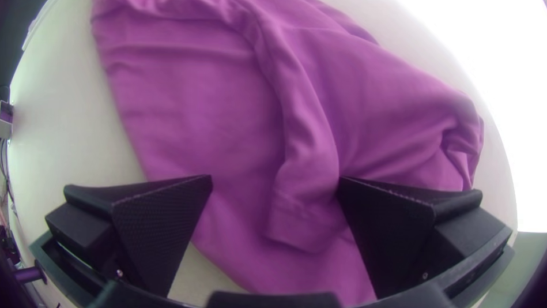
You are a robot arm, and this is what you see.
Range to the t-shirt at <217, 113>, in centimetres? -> 10.6 centimetres
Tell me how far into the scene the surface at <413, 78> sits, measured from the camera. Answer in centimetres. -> 8.7 centimetres
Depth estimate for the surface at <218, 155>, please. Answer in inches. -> 4.1 inches
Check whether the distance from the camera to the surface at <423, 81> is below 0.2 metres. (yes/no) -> Yes
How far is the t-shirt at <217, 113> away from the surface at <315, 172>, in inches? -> 2.4 inches
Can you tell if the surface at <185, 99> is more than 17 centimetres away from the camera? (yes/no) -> No
